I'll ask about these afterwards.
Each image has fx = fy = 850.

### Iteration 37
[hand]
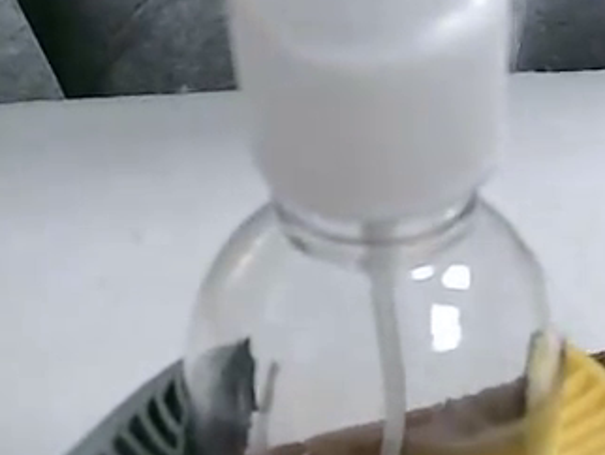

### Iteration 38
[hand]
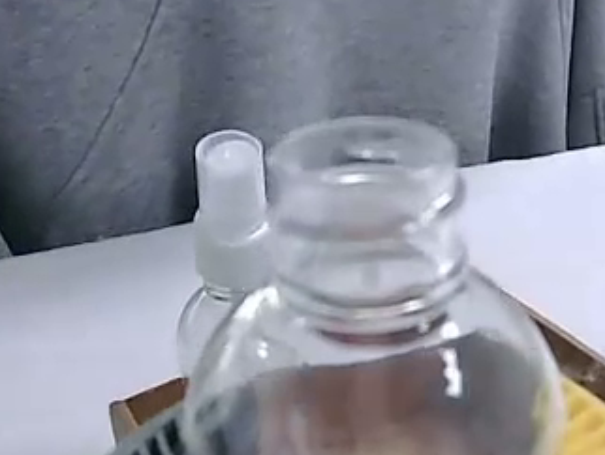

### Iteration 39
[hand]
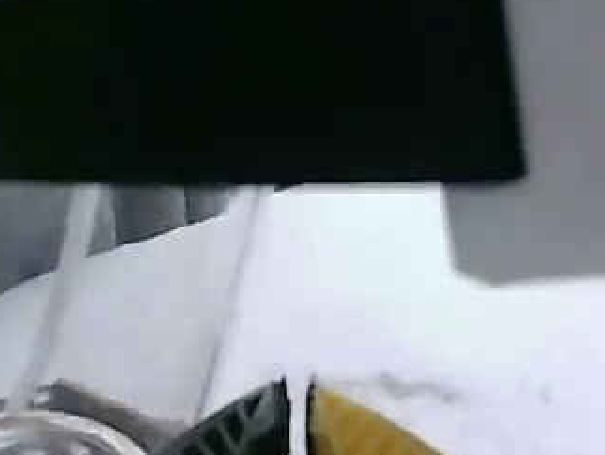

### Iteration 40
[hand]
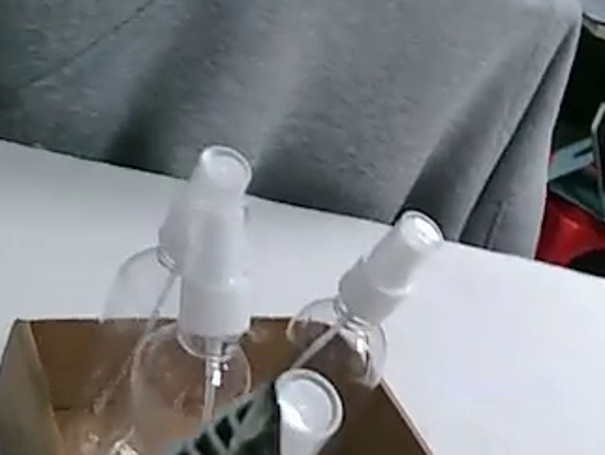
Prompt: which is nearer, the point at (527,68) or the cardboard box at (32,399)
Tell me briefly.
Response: The cardboard box at (32,399) is in front.

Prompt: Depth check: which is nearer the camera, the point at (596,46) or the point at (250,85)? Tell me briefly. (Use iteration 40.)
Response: That's the point at (250,85).

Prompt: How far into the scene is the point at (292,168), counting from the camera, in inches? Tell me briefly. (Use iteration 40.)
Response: Its depth is about 21.6 inches.

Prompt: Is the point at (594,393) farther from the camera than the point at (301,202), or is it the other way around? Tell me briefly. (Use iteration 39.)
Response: Looks like the point at (301,202).

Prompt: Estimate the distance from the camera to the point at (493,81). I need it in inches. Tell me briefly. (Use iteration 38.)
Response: It's roughly 20.0 inches from the lens.

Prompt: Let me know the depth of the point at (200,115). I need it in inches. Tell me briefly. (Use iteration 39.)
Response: Maybe 2.7 inches.

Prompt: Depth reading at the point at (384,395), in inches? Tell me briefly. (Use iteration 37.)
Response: The depth is 3.5 inches.

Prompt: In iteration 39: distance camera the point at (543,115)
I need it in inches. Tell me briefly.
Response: It's 2.5 inches away.

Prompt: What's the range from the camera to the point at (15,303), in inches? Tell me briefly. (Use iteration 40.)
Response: 15.9 inches, roughly.

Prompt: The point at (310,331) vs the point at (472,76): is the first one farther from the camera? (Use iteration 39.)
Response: yes

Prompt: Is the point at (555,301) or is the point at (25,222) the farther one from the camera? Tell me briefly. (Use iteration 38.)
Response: the point at (25,222)

